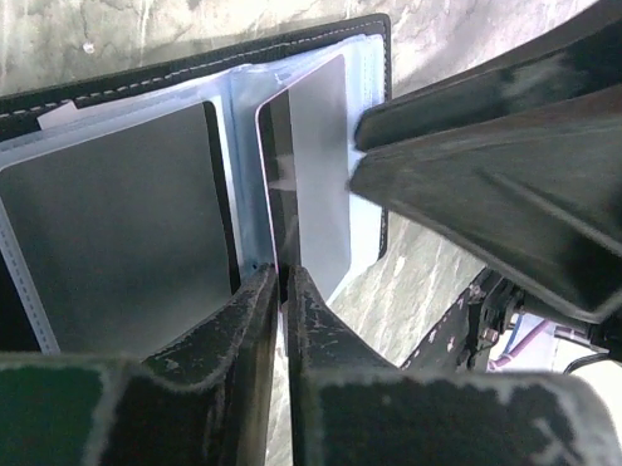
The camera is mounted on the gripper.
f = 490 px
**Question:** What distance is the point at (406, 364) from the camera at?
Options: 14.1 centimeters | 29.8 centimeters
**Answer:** 29.8 centimeters

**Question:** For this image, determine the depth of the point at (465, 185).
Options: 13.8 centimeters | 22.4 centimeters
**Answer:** 13.8 centimeters

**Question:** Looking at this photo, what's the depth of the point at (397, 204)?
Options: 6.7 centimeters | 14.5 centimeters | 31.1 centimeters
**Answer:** 14.5 centimeters

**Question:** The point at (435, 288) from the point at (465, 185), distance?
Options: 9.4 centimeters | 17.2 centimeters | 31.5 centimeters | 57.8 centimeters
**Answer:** 17.2 centimeters

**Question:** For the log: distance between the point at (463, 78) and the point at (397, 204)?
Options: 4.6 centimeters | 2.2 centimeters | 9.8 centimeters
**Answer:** 4.6 centimeters

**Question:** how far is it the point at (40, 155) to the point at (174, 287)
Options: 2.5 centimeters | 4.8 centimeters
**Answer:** 4.8 centimeters

